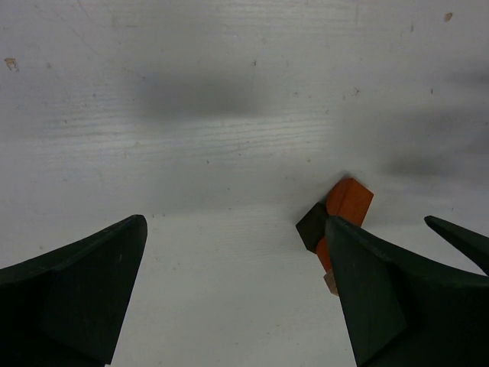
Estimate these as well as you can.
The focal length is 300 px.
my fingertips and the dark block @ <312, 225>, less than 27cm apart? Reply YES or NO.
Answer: YES.
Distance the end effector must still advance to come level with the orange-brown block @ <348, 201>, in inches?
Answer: Estimated 2.5in.
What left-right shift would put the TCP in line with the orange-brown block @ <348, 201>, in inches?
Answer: Estimate: 3.4in to the right.
